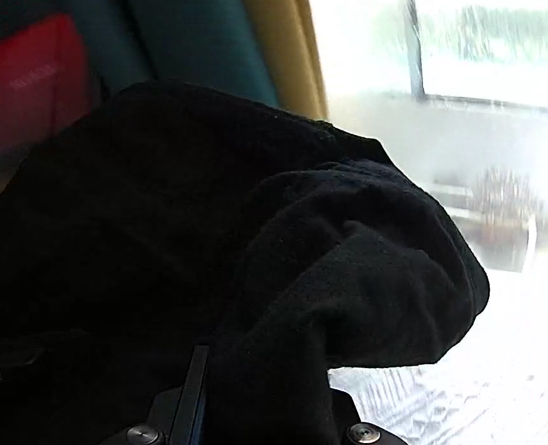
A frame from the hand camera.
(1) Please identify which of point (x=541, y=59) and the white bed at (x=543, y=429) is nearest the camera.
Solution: the white bed at (x=543, y=429)
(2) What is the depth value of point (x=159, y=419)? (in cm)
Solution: 8.0 centimeters
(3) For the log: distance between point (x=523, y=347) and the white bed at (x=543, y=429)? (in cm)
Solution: 7.0 centimeters
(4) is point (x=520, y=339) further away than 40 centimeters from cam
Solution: no
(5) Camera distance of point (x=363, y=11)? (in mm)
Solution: 319 millimeters
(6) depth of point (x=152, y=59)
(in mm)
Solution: 330 millimeters
